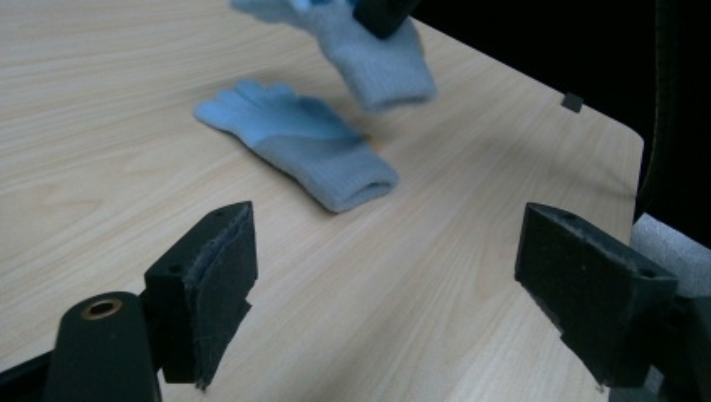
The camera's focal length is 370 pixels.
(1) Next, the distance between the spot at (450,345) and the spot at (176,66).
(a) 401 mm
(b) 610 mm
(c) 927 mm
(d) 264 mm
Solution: d
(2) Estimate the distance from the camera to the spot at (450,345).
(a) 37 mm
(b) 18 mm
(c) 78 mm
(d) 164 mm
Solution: d
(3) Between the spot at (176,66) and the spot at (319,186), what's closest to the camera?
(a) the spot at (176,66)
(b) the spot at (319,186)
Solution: b
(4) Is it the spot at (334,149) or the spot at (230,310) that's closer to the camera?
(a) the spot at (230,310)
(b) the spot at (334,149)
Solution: a
